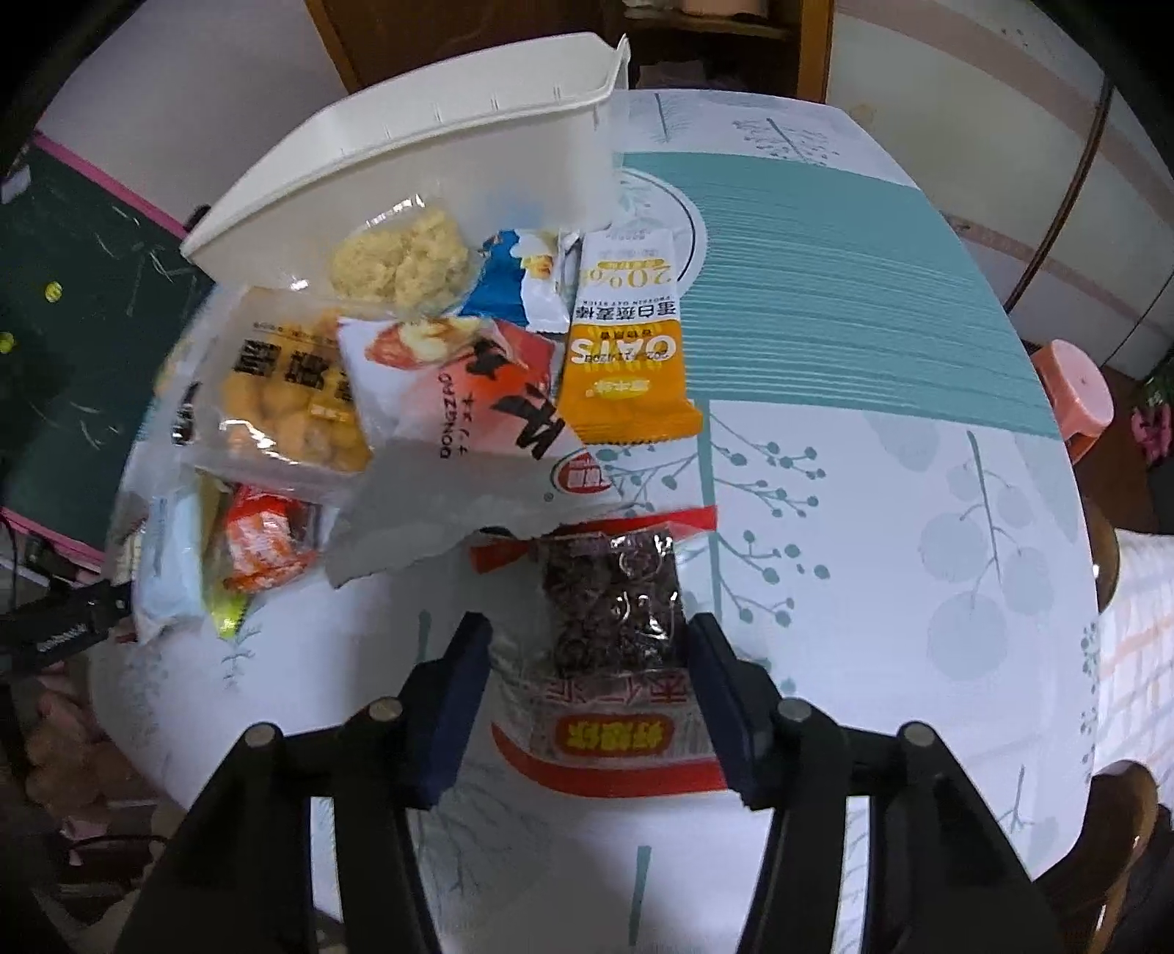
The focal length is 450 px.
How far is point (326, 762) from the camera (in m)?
0.06
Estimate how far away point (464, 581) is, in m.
0.15
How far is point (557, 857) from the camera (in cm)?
11.2
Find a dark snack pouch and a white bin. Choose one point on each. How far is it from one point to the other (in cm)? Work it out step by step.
Dark snack pouch: pixel (613, 609), depth ≈ 12.0 cm
White bin: pixel (439, 161), depth ≈ 15.5 cm
Offset in the image plane ≈ 20.2 cm
Depth offset = 15.5 - 12.0 = 3.5 cm
Straight-line distance = sqrt(offset in the image plane^2 + depth offset^2) = sqrt(20.2^2 + 3.5^2) = 20.5 cm
